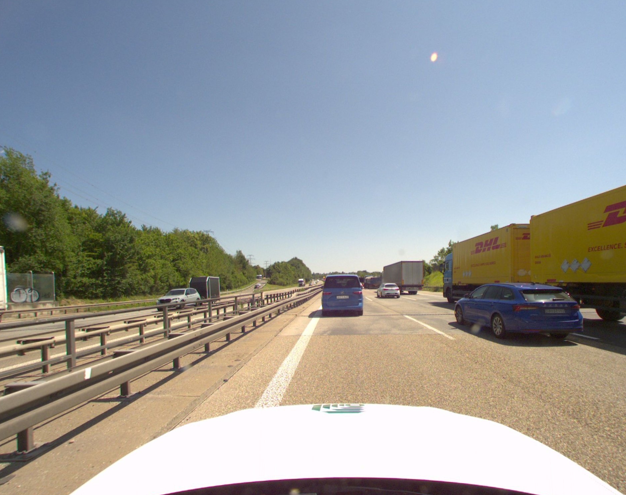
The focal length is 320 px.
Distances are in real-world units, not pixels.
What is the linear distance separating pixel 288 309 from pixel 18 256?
13225mm

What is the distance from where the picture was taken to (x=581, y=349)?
20.8ft

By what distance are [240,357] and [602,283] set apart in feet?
37.6

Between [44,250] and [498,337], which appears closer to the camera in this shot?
[498,337]

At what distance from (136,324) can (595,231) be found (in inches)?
515

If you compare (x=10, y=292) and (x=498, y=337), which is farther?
(x=10, y=292)

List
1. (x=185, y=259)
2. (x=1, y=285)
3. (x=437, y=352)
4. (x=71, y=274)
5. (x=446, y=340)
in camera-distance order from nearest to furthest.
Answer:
(x=437, y=352), (x=446, y=340), (x=1, y=285), (x=71, y=274), (x=185, y=259)

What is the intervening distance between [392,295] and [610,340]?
2173 centimetres

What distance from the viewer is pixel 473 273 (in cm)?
1787

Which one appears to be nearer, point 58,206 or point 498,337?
point 498,337

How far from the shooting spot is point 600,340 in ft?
23.8

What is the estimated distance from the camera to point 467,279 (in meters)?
18.6

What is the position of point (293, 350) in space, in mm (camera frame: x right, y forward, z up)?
(-409, 7017, -2262)

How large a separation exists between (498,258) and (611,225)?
21.6ft

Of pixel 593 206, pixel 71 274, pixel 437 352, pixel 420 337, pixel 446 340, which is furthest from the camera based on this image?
pixel 71 274

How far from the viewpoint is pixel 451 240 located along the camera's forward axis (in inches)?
1878

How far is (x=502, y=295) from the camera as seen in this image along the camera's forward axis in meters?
8.11

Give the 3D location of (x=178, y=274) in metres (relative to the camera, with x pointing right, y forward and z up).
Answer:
(-25.02, 62.31, -5.32)

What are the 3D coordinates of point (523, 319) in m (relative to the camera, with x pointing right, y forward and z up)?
(4.94, 7.09, -1.66)

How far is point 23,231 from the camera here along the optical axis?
30.8 meters

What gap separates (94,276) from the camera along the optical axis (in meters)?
38.5

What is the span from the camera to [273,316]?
13315mm

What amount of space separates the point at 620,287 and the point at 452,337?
5594 millimetres
